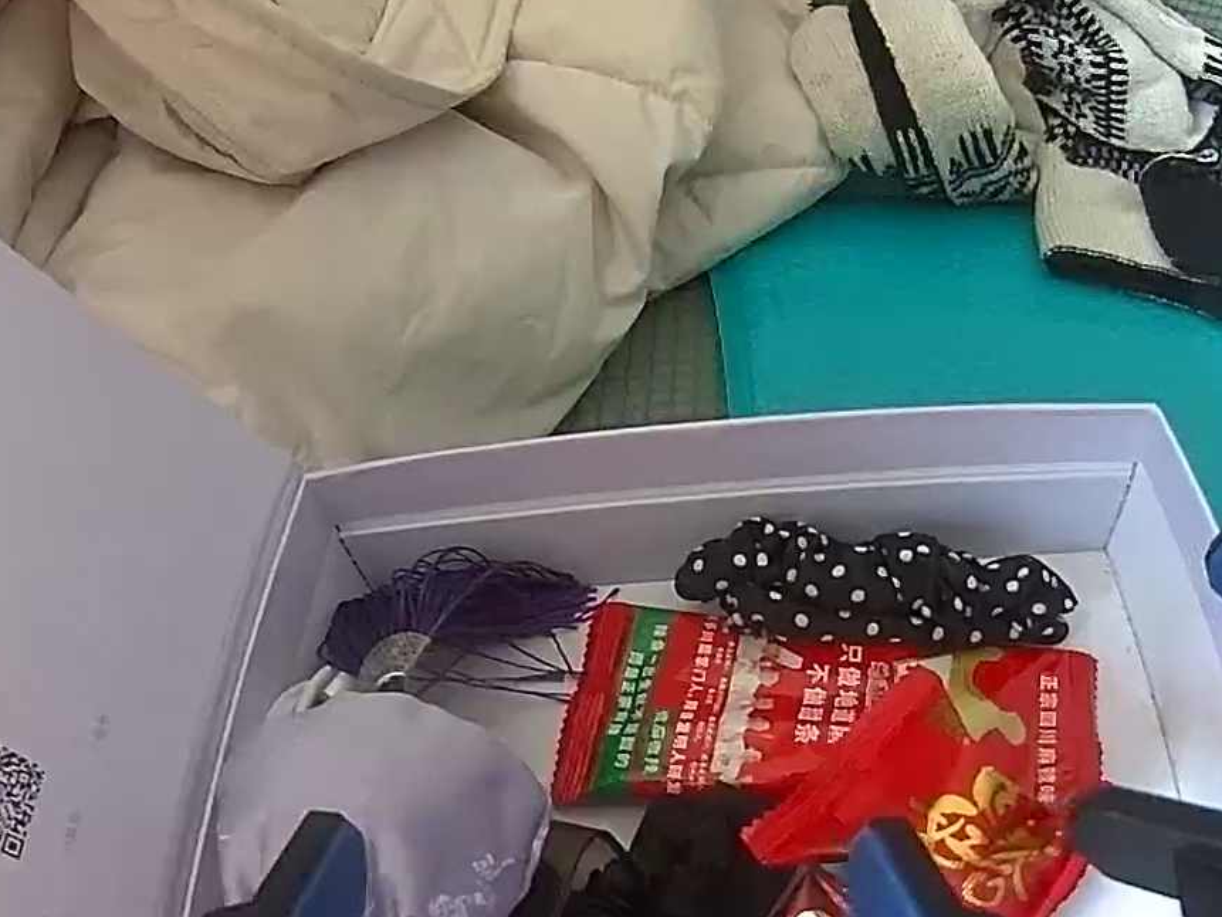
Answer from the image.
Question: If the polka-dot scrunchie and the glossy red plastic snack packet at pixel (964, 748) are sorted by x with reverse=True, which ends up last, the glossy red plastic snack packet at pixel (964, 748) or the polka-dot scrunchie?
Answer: The polka-dot scrunchie.

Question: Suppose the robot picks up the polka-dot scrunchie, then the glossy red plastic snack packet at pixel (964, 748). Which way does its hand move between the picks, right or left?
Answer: Right.

